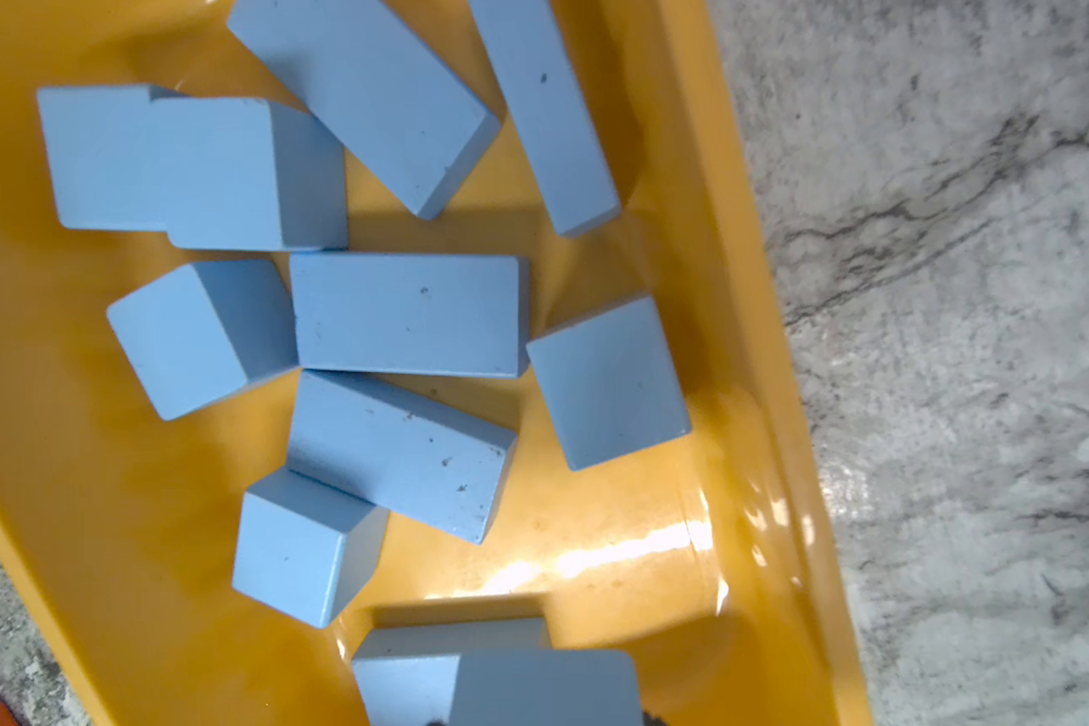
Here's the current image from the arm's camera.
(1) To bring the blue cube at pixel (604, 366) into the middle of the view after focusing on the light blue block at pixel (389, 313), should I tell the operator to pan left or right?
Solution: Right.
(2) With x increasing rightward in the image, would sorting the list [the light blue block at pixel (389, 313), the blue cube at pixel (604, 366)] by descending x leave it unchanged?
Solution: No.
